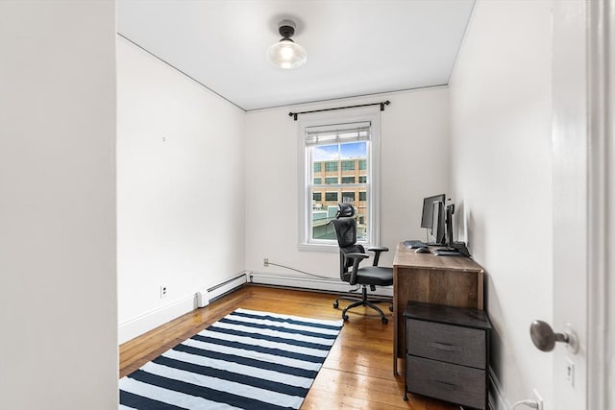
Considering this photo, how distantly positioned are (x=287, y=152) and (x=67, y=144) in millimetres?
3647

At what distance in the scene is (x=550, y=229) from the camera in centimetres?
100

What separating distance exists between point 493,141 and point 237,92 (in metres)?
3.05

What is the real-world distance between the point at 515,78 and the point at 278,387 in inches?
88.3

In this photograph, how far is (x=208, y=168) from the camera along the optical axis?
11.5ft

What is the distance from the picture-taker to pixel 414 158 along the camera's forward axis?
3.57m

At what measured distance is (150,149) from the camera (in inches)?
106

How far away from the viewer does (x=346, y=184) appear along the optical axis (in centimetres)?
395

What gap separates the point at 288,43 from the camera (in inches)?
88.3

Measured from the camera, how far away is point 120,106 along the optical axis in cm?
238

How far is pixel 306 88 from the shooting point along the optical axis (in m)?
3.51

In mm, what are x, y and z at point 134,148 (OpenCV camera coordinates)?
(-1591, -520, 2533)

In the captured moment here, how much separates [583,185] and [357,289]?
3.43 meters

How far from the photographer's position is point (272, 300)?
3.58 meters

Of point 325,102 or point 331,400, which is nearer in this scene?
point 331,400

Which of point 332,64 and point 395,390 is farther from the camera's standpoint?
point 332,64

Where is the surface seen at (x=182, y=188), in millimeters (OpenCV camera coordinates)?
(-1406, -183, 3096)

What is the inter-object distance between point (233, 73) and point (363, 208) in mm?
2367

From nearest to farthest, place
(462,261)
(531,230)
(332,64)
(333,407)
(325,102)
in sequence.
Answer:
(531,230) → (333,407) → (462,261) → (332,64) → (325,102)

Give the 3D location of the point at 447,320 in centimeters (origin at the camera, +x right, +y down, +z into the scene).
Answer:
(84, 70, 167)

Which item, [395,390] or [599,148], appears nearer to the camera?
[599,148]

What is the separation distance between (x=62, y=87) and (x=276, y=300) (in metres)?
3.39

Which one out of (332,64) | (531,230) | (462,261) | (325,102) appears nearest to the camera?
(531,230)
